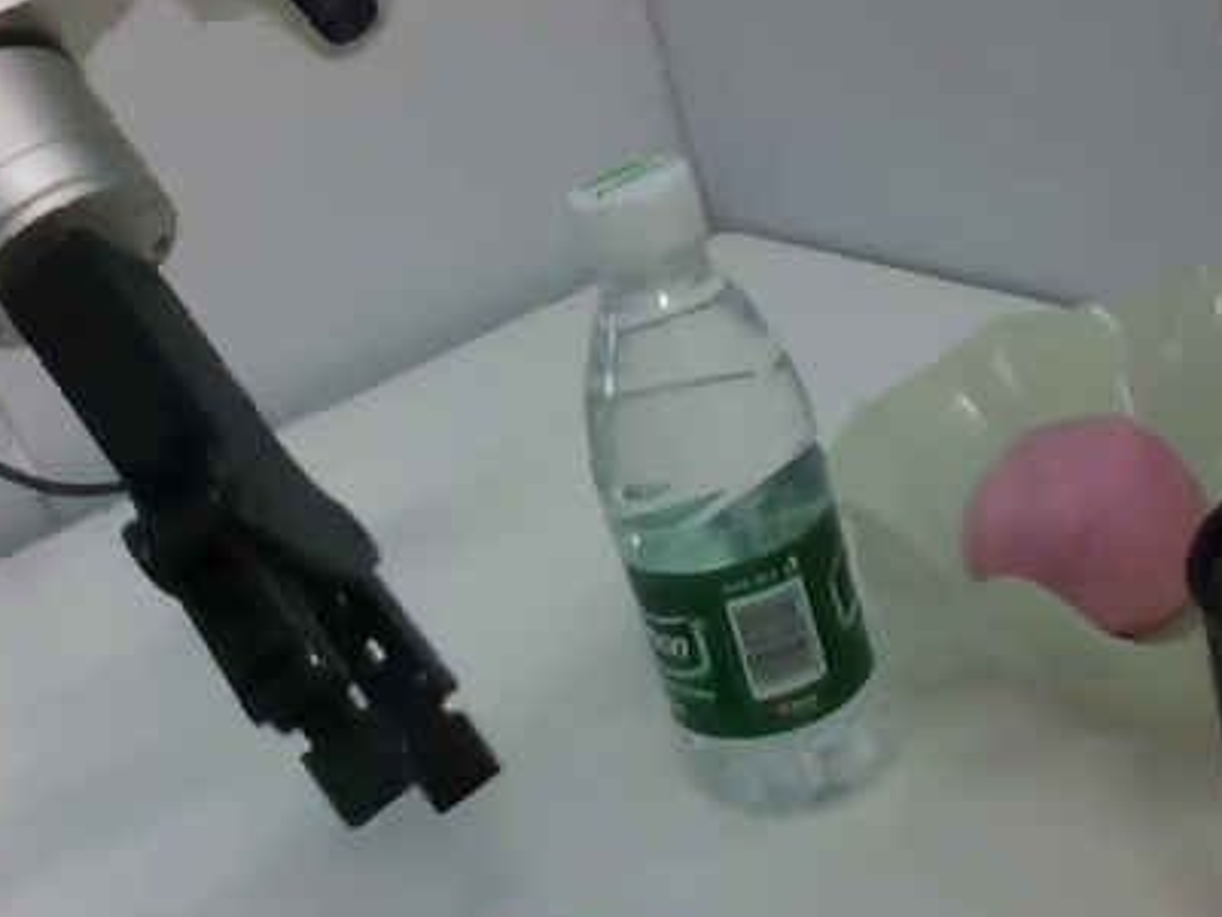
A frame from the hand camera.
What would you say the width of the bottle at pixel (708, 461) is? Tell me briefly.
Best guess: 5.7 centimetres.
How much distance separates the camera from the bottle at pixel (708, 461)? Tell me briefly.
46.0 centimetres or so.
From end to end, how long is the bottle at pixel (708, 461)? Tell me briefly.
Best guess, 17.8 centimetres.
